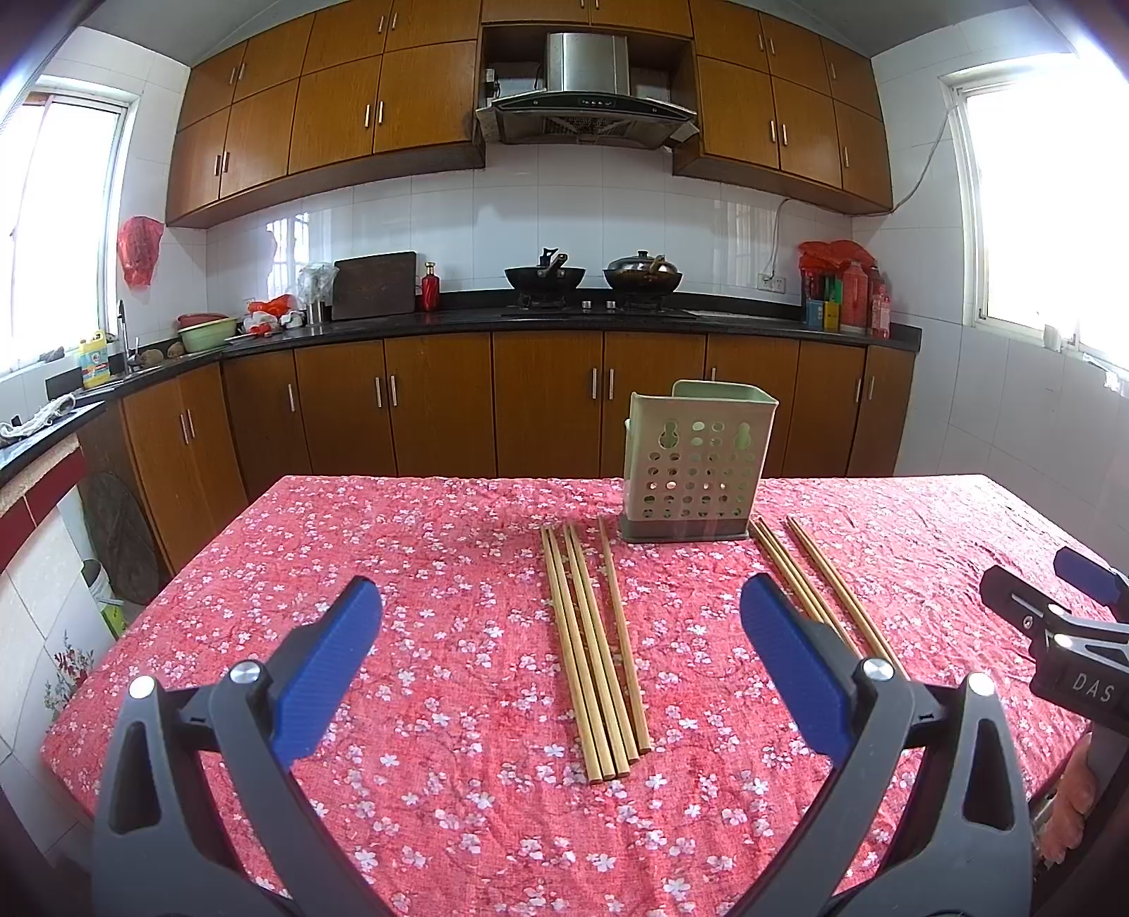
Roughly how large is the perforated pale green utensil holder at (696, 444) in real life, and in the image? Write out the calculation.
Physical size ≈ 15.8 cm
Edge pixels: (693, 540), (704, 381)
Size in the image = √((704 − 693)² + (540 − 381)²) = 159 px
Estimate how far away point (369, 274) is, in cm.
175.2
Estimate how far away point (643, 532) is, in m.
0.410
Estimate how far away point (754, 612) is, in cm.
10.1
